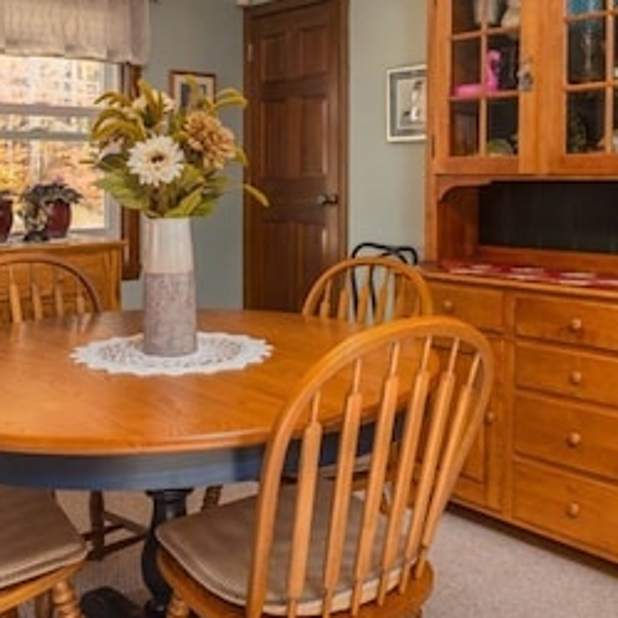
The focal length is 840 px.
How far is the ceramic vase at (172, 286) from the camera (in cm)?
191.9
